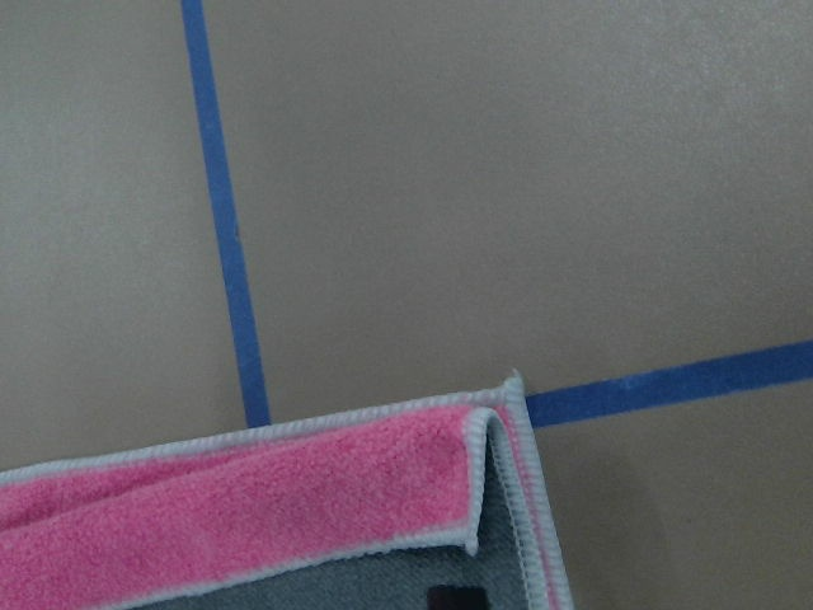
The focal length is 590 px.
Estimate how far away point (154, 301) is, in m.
0.233
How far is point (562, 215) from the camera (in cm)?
18.4
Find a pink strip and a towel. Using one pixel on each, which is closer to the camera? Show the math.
Pink strip: pixel (114, 534), depth ≈ 21.7 cm
Towel: pixel (404, 505), depth ≈ 18.4 cm
Comparison: 18.4 < 21.7
Answer: towel
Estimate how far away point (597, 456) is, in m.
0.173
